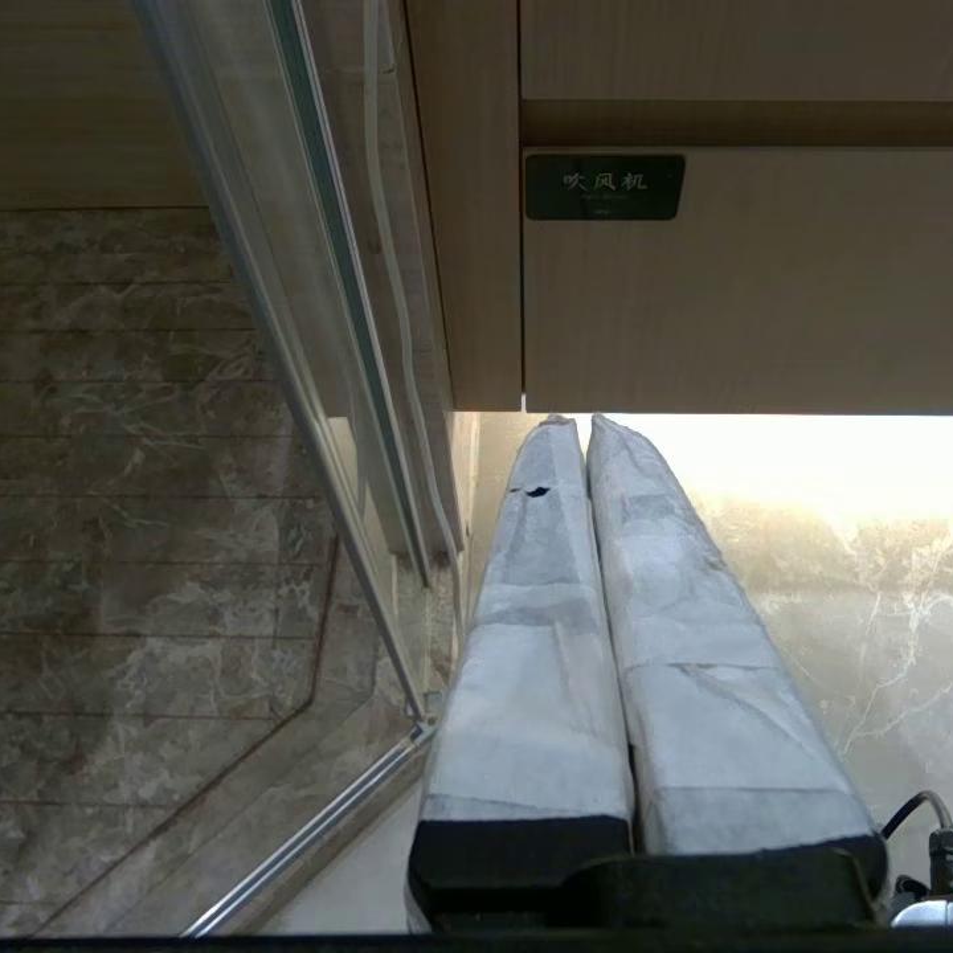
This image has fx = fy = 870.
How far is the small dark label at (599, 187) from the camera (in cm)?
51.9
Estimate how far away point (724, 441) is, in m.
0.91
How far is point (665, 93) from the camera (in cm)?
46.5
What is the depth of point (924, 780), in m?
0.71
